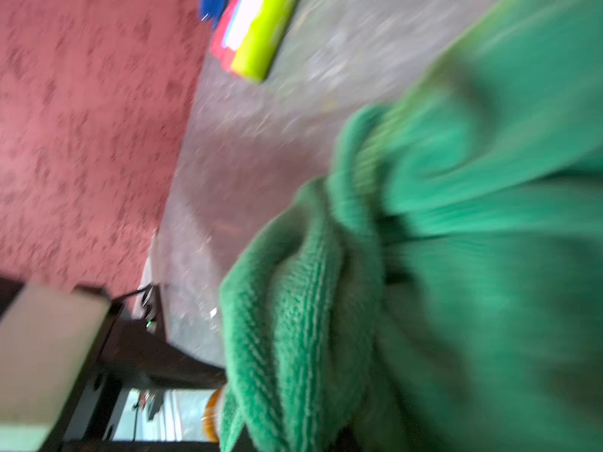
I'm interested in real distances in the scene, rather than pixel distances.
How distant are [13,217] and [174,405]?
570 millimetres

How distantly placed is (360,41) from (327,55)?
0.03 m

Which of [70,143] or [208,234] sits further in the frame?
[70,143]

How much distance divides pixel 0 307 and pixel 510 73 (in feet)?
0.47

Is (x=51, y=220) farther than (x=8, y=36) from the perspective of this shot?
Yes

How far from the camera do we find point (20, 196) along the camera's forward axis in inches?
20.57

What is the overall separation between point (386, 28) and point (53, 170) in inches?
27.50

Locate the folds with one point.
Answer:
(450,274)

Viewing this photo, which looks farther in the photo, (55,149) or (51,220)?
(51,220)

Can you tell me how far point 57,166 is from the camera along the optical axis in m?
0.53

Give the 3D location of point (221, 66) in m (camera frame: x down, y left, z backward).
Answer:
(-0.231, 0.125, -0.388)

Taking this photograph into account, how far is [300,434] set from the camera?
2.26 inches

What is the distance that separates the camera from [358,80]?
0.14m

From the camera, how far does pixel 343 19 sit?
0.15m

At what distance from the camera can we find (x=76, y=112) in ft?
1.67

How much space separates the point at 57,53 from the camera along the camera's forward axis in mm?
467

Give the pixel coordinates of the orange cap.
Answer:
[210,414]

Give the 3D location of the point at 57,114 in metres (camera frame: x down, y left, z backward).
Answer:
(-0.210, 0.491, -0.499)

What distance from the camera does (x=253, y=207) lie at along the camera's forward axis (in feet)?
0.69
